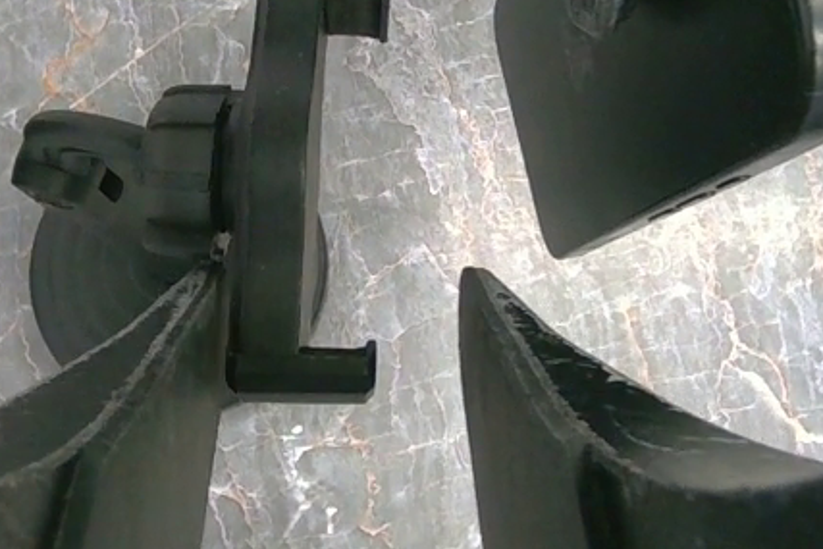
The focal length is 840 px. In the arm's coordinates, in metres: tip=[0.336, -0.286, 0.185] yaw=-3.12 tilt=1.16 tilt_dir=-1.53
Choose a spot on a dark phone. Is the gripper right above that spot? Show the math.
Dark phone: pixel (665, 106)
Going straight down, the gripper lands at: (365, 362)
Offset right in the picture ≈ 0.046 m
Offset up in the picture ≈ 0.020 m
Picture right, in the arm's axes = (cos(yaw), sin(yaw)) = (cos(-3.12), sin(-3.12)) = (-1.000, -0.022)
Picture up, in the arm's axes = (-sin(yaw), cos(yaw)) = (0.022, -1.000)
Move = offset right × picture right + offset up × picture up = 0.046 × (-1.000, -0.022) + 0.020 × (0.022, -1.000) = (-0.046, -0.021) m
New position = tip + move = (0.336, -0.286) + (-0.046, -0.021) = (0.290, -0.307) m
Distance to move = √((-0.046)² + (-0.021)²) = 0.051 m
Lined up (within 0.02 m)? 0.051 ≥ 0.02, so no
